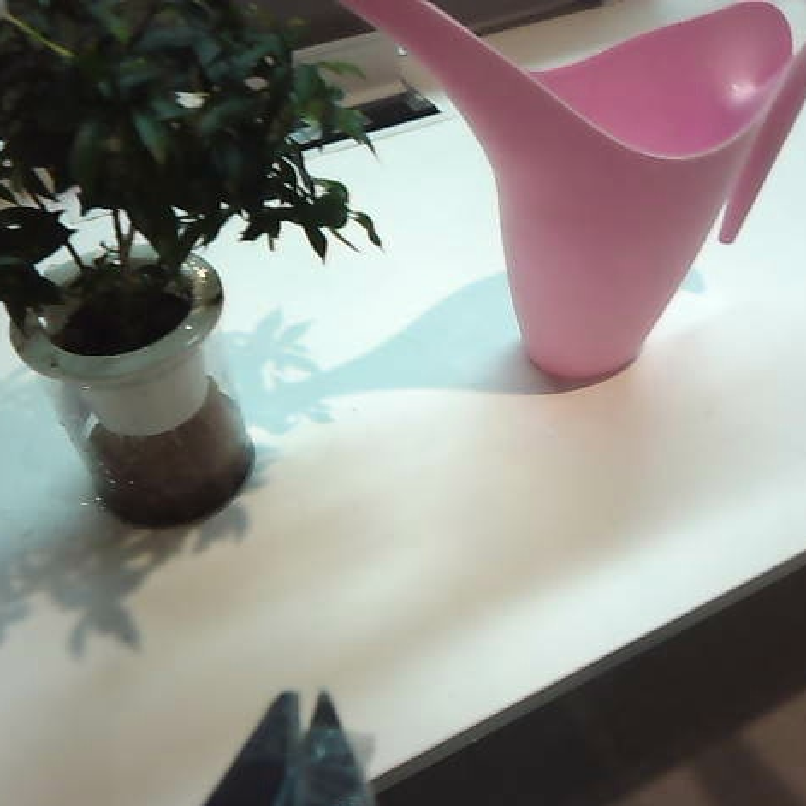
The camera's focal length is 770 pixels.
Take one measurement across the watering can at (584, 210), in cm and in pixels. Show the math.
Physical span ≈ 20.5 cm
Edges: (584, 380), (585, 60)
Apparent span = √((585 - 584)² + (380 - 60)²) = 320 px
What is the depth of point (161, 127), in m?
0.328
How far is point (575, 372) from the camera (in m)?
0.544
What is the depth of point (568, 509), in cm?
48.1
